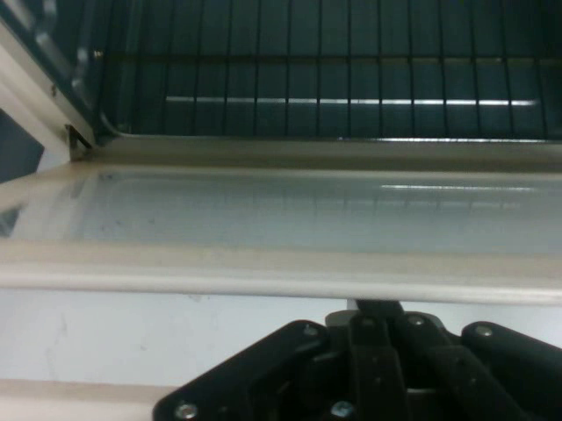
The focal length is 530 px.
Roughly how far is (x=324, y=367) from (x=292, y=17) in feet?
1.195

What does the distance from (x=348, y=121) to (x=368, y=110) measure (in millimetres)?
18

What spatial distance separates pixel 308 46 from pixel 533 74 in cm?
17.3

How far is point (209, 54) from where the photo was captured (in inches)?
16.90

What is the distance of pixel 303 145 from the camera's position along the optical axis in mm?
374

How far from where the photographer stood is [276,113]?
416 millimetres

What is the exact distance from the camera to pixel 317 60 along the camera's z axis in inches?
16.68

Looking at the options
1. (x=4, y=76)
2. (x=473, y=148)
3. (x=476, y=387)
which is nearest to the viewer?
(x=476, y=387)

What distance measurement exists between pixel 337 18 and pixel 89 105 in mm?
206

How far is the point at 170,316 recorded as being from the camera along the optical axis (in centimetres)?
39.4

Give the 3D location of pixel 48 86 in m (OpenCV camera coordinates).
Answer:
(-0.137, -0.073, 0.315)

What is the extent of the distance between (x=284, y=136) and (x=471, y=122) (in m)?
0.140

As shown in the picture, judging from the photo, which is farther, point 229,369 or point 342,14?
point 342,14

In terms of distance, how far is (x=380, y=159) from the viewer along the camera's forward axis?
1.226 ft

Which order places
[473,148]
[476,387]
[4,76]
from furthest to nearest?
[473,148], [4,76], [476,387]

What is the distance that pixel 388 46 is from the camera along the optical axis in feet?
1.388

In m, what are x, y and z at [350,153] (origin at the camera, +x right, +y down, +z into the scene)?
(0.049, -0.040, 0.373)

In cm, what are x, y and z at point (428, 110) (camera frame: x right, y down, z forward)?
(11.2, -7.5, 40.6)

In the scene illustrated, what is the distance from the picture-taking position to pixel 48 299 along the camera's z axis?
404mm

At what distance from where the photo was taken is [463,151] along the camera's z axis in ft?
1.202

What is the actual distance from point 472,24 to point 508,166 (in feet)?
0.428

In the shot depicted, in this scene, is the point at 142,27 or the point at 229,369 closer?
the point at 229,369

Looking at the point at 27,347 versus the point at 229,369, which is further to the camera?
the point at 27,347
